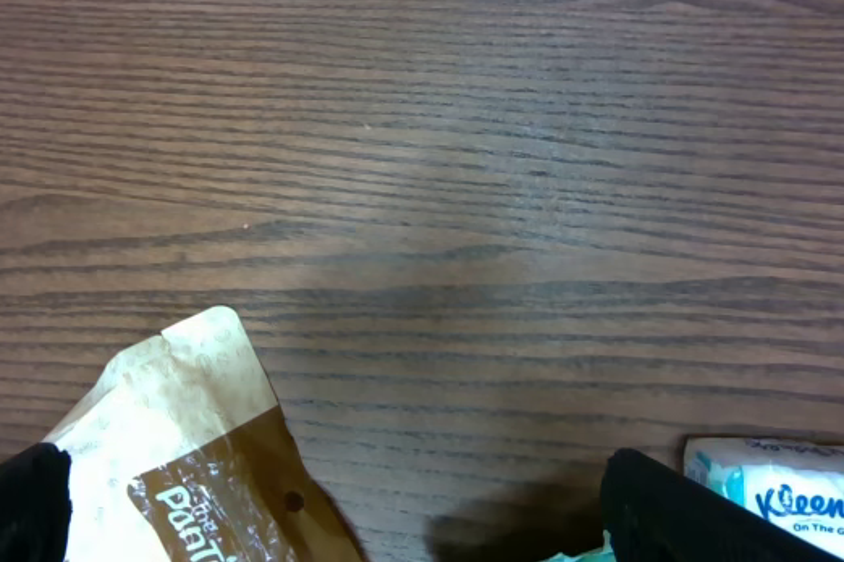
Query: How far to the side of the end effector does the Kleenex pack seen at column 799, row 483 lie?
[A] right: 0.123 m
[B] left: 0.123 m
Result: [A] right: 0.123 m
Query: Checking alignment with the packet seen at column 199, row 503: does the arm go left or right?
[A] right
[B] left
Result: [B] left
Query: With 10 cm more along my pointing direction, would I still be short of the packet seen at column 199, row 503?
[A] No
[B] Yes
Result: [A] No
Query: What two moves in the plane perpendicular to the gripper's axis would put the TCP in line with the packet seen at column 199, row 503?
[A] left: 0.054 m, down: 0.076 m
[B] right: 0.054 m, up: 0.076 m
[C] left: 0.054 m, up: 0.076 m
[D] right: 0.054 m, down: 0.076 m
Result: [A] left: 0.054 m, down: 0.076 m
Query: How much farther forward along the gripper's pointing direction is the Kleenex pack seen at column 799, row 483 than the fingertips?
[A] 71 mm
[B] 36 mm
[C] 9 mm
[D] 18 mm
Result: [B] 36 mm
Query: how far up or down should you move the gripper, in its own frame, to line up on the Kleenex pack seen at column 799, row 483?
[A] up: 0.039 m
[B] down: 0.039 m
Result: [B] down: 0.039 m
